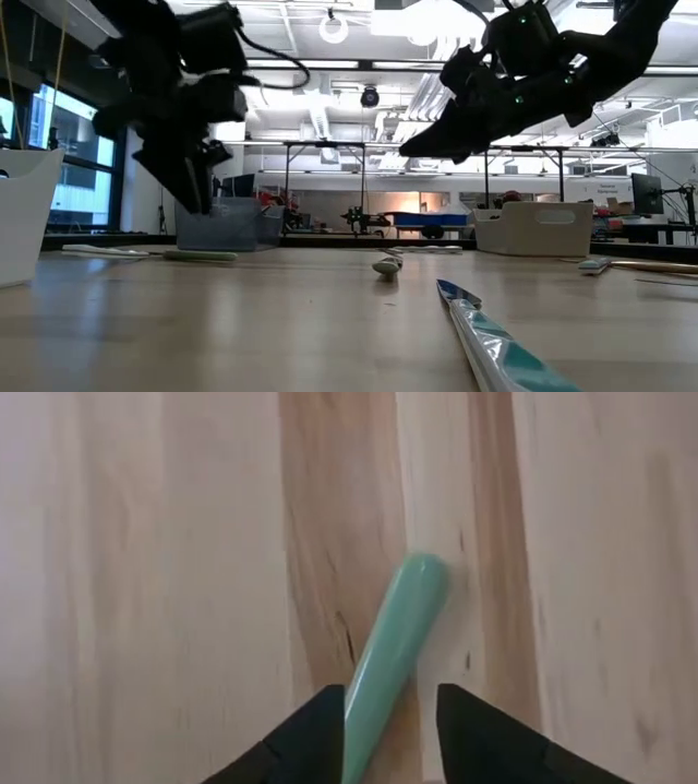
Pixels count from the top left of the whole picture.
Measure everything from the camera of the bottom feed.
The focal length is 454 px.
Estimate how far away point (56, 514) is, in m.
0.160
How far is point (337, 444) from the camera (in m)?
0.164
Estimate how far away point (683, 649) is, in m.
0.161
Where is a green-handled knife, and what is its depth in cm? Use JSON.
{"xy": [381, 668], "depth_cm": 15.5}
